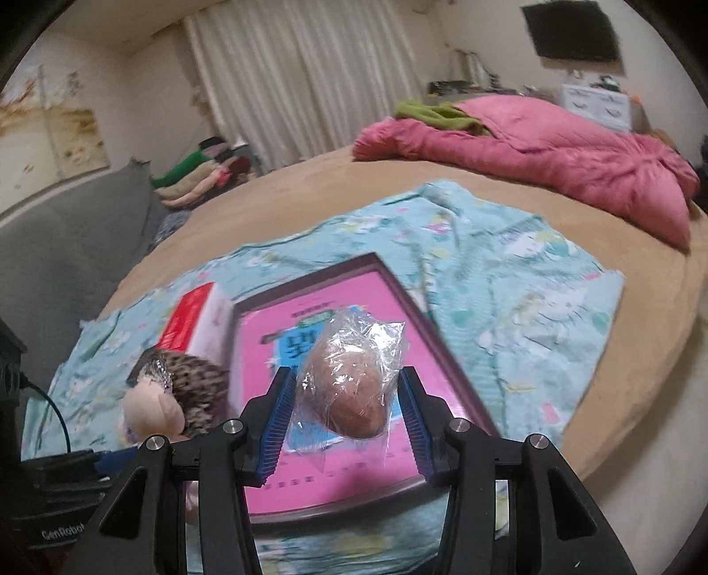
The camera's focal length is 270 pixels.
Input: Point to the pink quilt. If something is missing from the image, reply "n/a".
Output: (x=531, y=146)
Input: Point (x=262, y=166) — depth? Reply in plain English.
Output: Looks like 245.9 centimeters.
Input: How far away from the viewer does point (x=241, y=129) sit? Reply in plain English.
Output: I'd say 217.2 centimeters.
